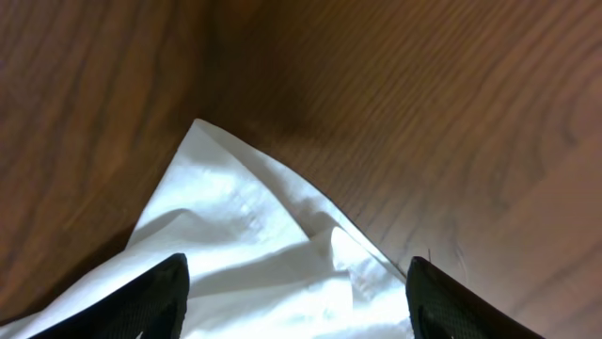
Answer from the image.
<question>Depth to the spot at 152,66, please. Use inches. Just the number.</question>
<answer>6.7</answer>
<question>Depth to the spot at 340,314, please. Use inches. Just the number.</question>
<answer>6.9</answer>
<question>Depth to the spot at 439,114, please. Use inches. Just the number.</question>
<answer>6.6</answer>
